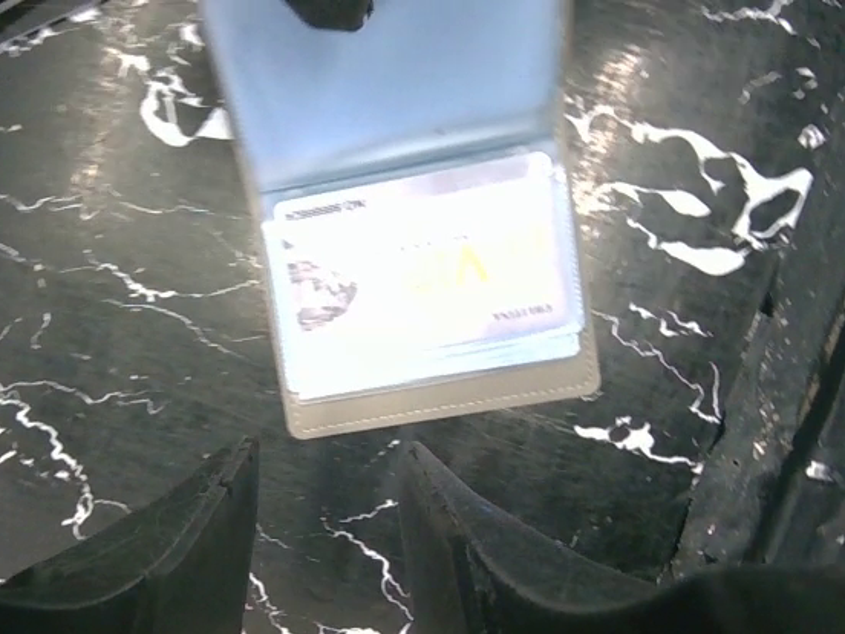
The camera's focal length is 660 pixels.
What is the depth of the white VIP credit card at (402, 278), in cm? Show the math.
Actual size ≈ 9.6 cm
Edge pixels: (274, 299), (575, 250)
Size in the image = √((575 - 274)² + (299 - 250)²) = 305 px
Distance from the camera = focal length × actual size / size in the image = 660 × 9.6 / 305 = 20.8 cm
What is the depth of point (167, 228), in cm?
22.6
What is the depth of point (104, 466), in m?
0.24
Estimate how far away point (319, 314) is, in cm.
21.4
